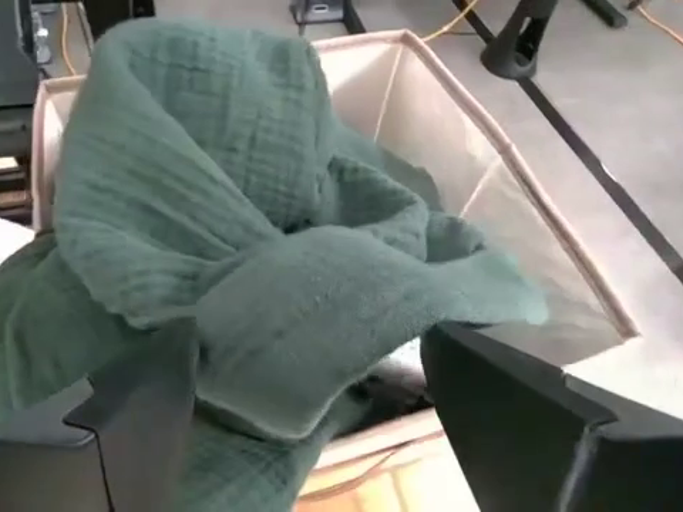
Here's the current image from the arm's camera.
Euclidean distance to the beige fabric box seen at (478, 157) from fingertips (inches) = 10.1
